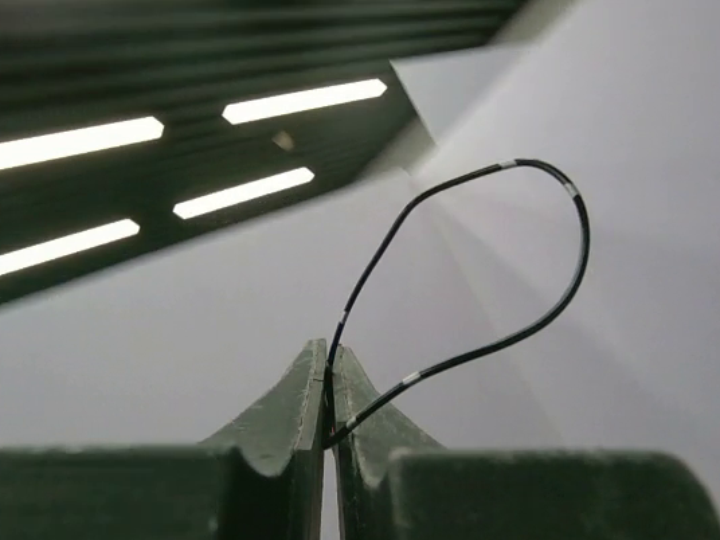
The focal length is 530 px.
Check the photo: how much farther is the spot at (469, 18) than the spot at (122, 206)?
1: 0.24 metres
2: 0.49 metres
2

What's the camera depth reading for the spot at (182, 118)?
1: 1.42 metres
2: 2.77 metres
2

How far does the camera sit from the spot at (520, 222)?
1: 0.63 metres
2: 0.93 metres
2

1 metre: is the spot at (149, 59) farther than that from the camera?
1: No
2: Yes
2

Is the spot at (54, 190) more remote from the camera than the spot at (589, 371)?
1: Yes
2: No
1

